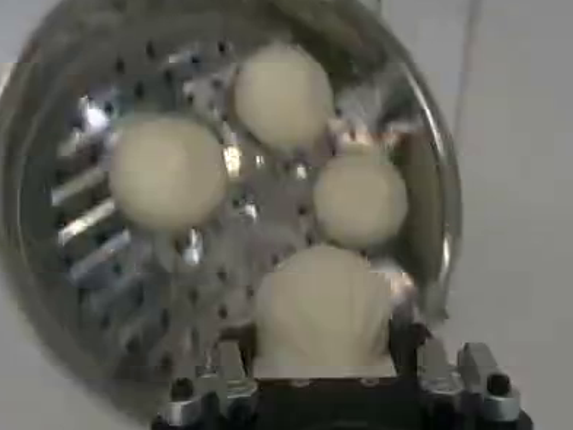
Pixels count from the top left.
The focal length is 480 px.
> please estimate depth for pixel 540,94
[1] 0.92 meters
[2] 0.28 meters
[3] 0.50 meters
[4] 1.67 meters
[3]
> What depth does the camera see pixel 271,209 at?
[1] 0.53 meters
[2] 0.24 meters
[3] 0.36 meters
[4] 0.16 meters
[3]
> What's the distance from my viewpoint to pixel 43,153?
[1] 0.08 meters
[2] 0.16 meters
[3] 0.31 meters
[3]
> Distance of pixel 252,91 from the lens?
[1] 0.24 meters
[2] 0.34 meters
[2]
> Pixel 271,209 and pixel 146,308: distance?
[1] 0.18 meters
[2] 0.11 meters
[3] 0.29 meters
[4] 0.07 meters
[2]
> how far away is pixel 372,161 from the camera in this shot
[1] 0.23 meters
[2] 0.35 meters
[2]
> dist pixel 372,161 to pixel 252,91?
[1] 0.10 meters
[2] 0.07 meters
[1]
